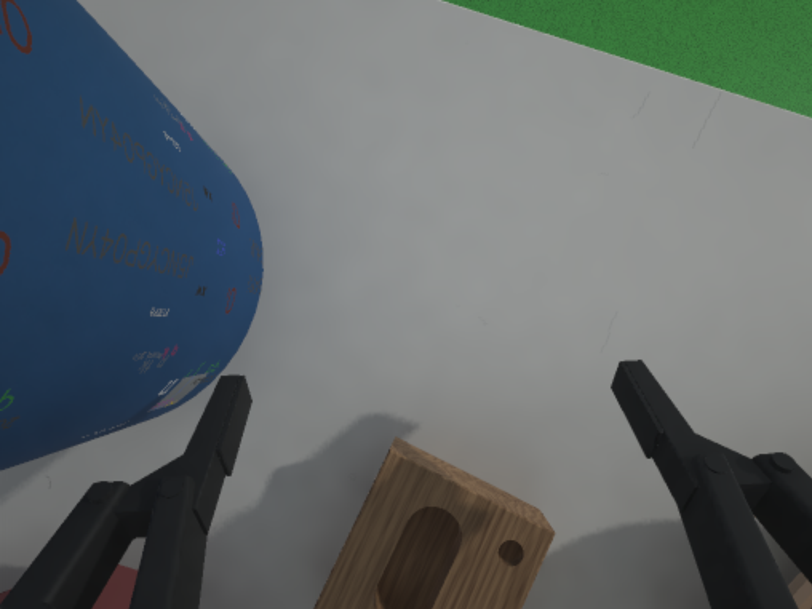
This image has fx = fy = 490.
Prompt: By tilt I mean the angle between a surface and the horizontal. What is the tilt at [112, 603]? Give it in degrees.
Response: 90°

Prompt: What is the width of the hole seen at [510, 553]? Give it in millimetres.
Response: 8 millimeters

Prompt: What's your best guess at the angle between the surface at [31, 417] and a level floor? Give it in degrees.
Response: 87°

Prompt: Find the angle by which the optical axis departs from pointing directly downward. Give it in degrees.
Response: 6°

